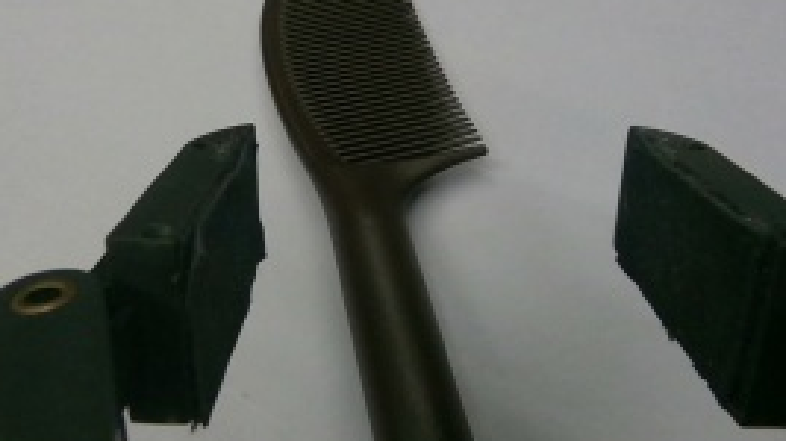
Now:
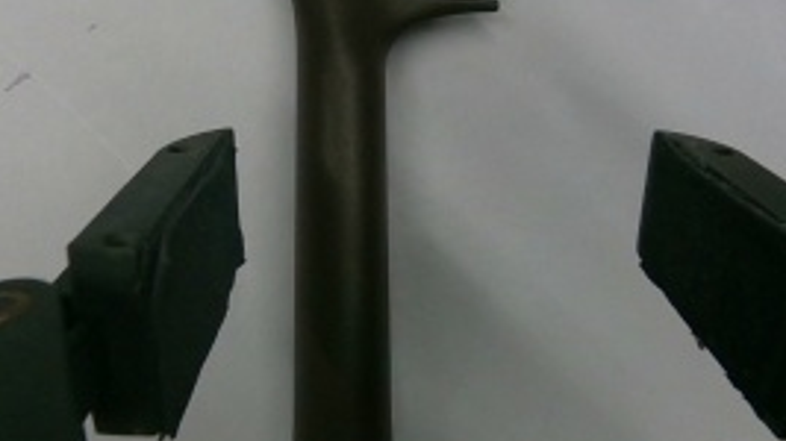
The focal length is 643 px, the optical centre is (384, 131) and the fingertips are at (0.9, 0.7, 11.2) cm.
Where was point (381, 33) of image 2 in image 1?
[395, 193]
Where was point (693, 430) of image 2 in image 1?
out of view
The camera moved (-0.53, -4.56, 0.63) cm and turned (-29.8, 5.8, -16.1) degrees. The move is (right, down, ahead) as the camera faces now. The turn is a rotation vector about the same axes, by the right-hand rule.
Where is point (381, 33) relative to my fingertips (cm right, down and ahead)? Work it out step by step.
Match in image 1: (395, 193)
Lens distortion: small
Corrected for the turn = (395, 193) rotated by (29.8, -5.8, 16.1) degrees = (359, -164)
Disparity in y = -164 - 33 = -197 px
Pixels from centre = -164 - 131 = -295 px
Depth = (focal length * move down - pixels from centre * move ahead) / disparity = (643 * (-4.56) - (-295) * 0.63) / (-197) = (-2932.08 - (-185.85)) / (-197) = -2746.23 / (-197) = 13.9 cm
Right of the camera = (x - centre x) * depth / focal length = (381 - 384) * 13.9 / 643 = -0.1 cm
Down from the camera = (y - centre y) * depth / focal length = (33 - 131) * 13.9 / 643 = -2.1 cm
From the fingertips = (right, down, depth) - fingertips = (-0.1, -2.1, 13.9) - (0.9, 0.7, 11.2) = (-1.0, -2.8, 2.7) cm
Between the fingers? no
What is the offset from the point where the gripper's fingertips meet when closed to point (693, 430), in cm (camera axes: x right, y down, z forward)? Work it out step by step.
Match in image 1: out of view, so can't triangulate
Depth: about 14.2 cm
Right of the camera = (x - centre x) * depth / focal length = (693 - 384) * 14.2 / 643 = 6.8 cm
Down from the camera = (y - centre y) * depth / focal length = (430 - 131) * 14.2 / 643 = 6.6 cm
From the fingertips = (right, down, depth) - fingertips = (6.8, 6.6, 14.2) - (0.9, 0.7, 11.2) = (5.9, 5.9, 3.0) cm
Between the fingers? no
